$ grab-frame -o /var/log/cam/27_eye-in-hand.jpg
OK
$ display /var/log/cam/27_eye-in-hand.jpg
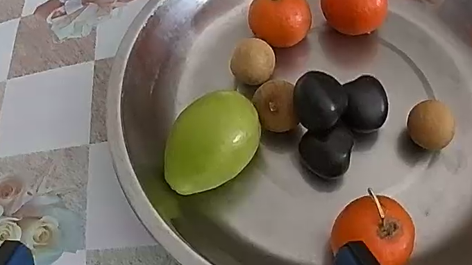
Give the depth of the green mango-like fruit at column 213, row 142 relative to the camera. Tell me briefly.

That's 0.192 m.

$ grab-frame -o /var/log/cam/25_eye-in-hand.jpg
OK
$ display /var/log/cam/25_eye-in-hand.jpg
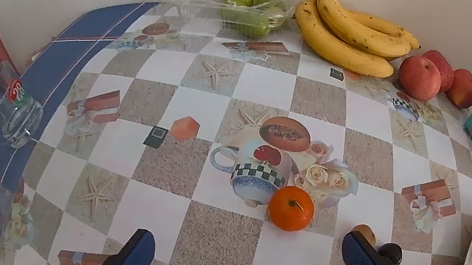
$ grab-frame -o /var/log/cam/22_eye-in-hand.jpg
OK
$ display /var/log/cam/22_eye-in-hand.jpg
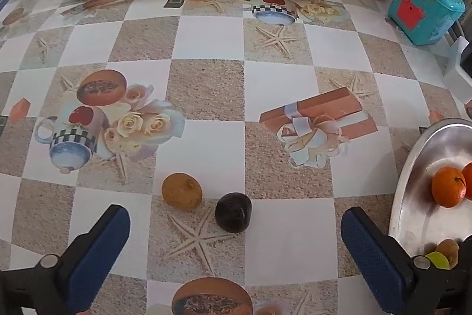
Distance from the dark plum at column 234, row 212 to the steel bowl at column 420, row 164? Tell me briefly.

0.168 m or so.

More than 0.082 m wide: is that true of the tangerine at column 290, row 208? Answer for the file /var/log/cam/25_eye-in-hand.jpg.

Nope

